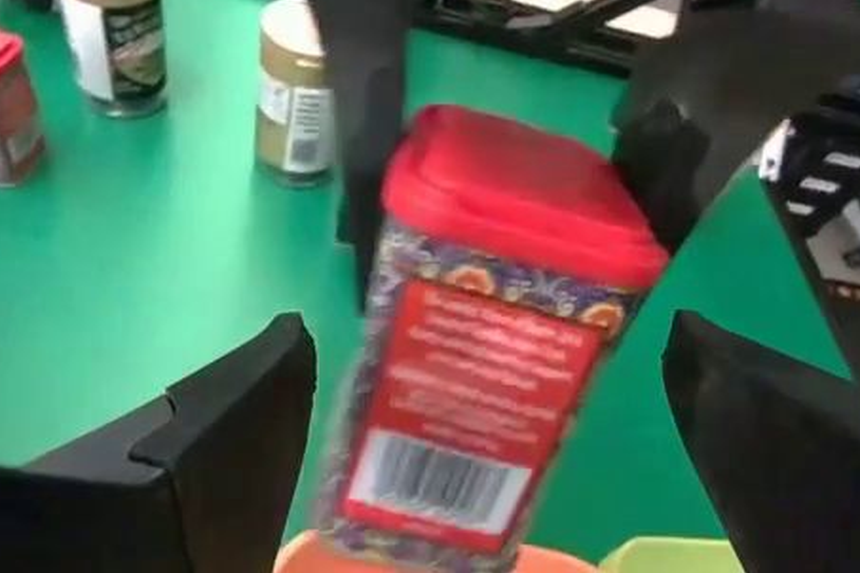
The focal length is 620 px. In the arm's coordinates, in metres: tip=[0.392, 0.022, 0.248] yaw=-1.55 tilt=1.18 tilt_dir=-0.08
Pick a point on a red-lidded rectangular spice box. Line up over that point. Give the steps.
Red-lidded rectangular spice box: pixel (486, 338)
Where the gripper would land: (487, 346)
Offset right in the picture ≈ -0.002 m
Offset up in the picture ≈ -0.005 m
Picture right, in the arm's axes = (cos(yaw), sin(yaw)) = (cos(-1.55), sin(-1.55)) = (0.021, -1.000)
Picture up, in the arm's axes = (-sin(yaw), cos(yaw)) = (1.000, 0.021)
Move = offset right × picture right + offset up × picture up = -0.002 × (0.021, -1.000) + (-0.005) × (1.000, 0.021) = (-0.005, 0.002) m
New position = tip + move = (0.392, 0.022) + (-0.005, 0.002) = (0.387, 0.024) m
Distance to move = √((-0.005)² + 0.002²) = 0.005 m
Lined up to begin with (within 0.02 m)? 0.005 < 0.02, so yes
